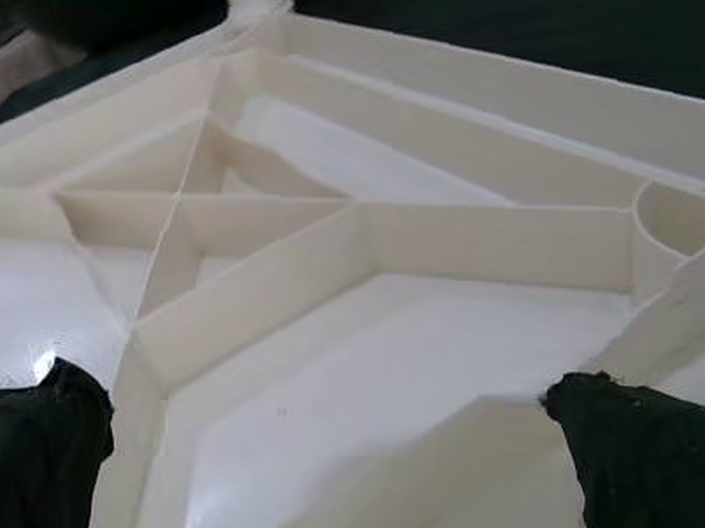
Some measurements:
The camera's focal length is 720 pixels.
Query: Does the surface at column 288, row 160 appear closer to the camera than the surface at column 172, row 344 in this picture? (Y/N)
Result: N
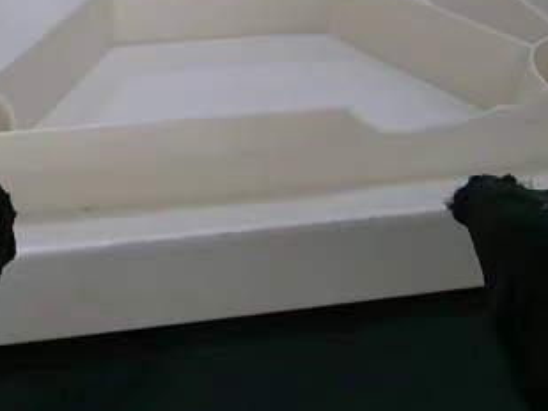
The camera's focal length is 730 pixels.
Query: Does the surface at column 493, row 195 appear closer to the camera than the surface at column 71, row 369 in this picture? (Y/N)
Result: Y
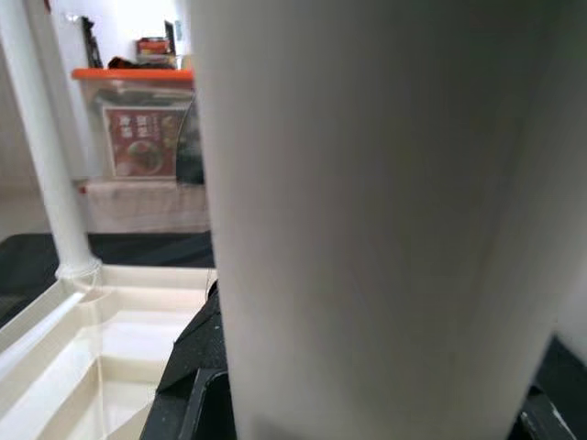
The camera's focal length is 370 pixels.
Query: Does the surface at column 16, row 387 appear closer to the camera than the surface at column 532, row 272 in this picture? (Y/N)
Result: N
